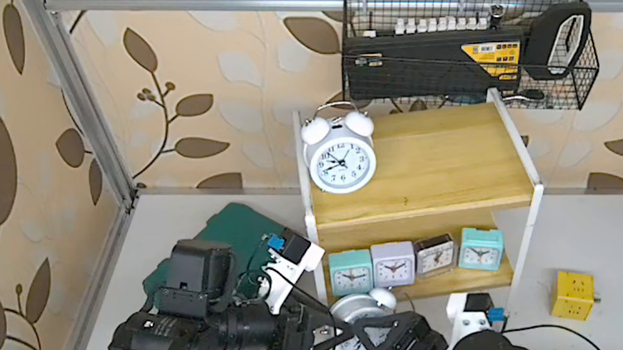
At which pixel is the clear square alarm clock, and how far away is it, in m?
(433, 256), 0.876 m
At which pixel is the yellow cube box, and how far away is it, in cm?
(574, 292), 101.0 cm
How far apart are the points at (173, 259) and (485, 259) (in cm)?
46.4
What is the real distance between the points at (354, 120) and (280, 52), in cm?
39.1
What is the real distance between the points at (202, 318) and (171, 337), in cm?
5.6
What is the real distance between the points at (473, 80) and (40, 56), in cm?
69.8
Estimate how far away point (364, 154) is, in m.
0.730
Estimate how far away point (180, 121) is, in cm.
113.4
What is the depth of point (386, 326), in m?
0.646
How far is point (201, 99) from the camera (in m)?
1.098
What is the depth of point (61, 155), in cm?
104.5
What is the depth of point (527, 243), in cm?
81.9
